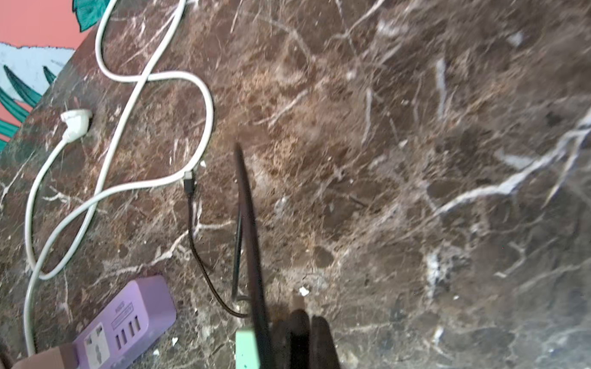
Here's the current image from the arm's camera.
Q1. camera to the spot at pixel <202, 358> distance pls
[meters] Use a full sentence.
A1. The range from the camera to the spot at pixel <202, 358> is 0.272m.

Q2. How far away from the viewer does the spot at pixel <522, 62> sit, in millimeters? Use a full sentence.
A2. The distance from the camera to the spot at pixel <522, 62> is 185mm.

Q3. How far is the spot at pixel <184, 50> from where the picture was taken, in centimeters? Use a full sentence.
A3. The range from the camera to the spot at pixel <184, 50> is 33.6cm.

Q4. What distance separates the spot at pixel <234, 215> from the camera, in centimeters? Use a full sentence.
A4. The spot at pixel <234, 215> appears at a camera distance of 27.5cm.

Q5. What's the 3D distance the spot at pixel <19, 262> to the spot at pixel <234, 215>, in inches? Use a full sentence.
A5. The estimated distance from the spot at pixel <234, 215> to the spot at pixel <19, 262> is 16.2in.

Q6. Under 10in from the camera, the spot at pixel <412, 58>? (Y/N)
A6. Y.

